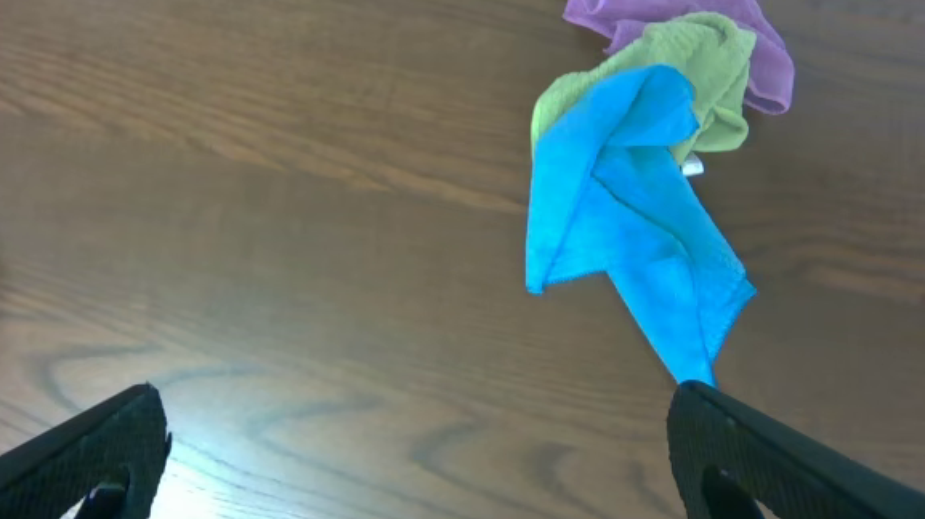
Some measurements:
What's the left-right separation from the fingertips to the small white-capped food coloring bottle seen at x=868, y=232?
No small white-capped food coloring bottle in view.

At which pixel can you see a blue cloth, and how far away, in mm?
x=630, y=212, 423 mm

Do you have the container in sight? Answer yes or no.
No.

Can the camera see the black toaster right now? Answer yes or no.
No.

